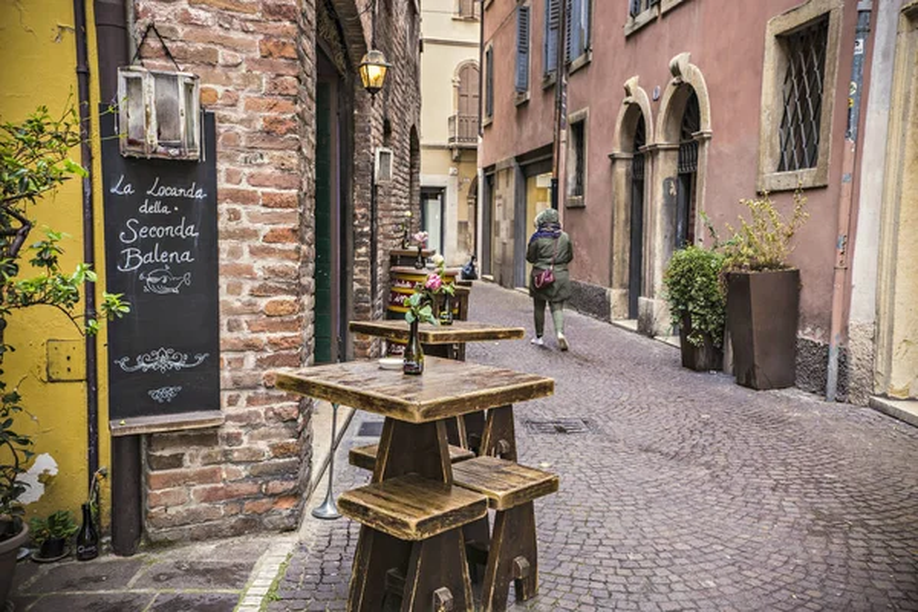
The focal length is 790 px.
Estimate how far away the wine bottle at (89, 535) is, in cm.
345.1
